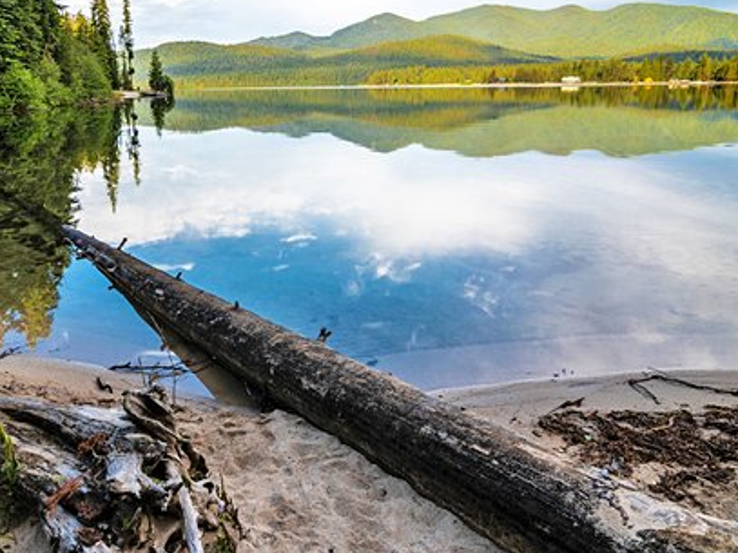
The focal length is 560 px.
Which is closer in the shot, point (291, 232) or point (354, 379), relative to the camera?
point (354, 379)

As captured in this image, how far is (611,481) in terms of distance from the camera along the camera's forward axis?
4.02 meters

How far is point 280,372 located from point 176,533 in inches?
100

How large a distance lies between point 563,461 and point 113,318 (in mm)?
6822

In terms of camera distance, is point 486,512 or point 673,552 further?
point 486,512

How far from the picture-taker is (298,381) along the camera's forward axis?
19.0 ft

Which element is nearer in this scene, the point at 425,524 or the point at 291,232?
the point at 425,524

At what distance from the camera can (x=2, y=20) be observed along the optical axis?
37378 millimetres

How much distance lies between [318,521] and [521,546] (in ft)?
4.56

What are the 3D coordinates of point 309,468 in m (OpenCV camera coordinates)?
(-0.56, 1.63, 5.01)

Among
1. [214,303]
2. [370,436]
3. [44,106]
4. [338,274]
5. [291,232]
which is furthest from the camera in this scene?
[44,106]

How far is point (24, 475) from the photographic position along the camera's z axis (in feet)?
11.9

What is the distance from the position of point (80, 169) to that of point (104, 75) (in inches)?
2191

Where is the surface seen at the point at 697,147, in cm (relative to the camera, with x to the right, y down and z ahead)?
(1557, -647, 2946)

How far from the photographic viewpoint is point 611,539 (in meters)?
3.64

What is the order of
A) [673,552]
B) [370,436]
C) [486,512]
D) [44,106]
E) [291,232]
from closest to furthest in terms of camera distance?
[673,552]
[486,512]
[370,436]
[291,232]
[44,106]

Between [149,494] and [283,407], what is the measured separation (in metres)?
2.67

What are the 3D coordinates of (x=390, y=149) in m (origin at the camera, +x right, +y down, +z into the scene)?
(0.94, -6.66, 28.92)

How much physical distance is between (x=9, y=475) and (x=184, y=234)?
33.2 ft

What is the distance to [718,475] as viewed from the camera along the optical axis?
5.13 m

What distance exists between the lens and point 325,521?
438 cm

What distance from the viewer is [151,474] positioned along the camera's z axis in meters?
3.73

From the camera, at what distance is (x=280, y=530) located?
4206 mm
